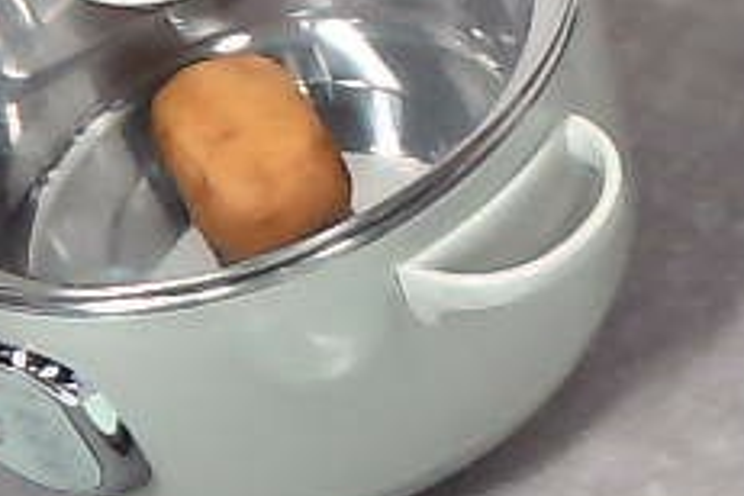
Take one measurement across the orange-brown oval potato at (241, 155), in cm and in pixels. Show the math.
True span: about 5.1 cm
Edge pixels: (180, 186), (318, 117)
Span in pixels = sqrt((318 - 180)^2 + (186 - 117)^2) = 154 px
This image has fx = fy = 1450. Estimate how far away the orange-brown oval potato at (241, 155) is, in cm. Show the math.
Depth = focal length * true span / span in pixels = 1450 * 5.1 / 154 = 48.0 cm
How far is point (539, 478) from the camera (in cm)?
49.1
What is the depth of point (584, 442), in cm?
49.7
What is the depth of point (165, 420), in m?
0.415
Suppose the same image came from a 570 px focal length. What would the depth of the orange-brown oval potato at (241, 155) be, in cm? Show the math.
Depth = focal length * true span / span in pixels = 570 * 5.1 / 154 = 18.9 cm
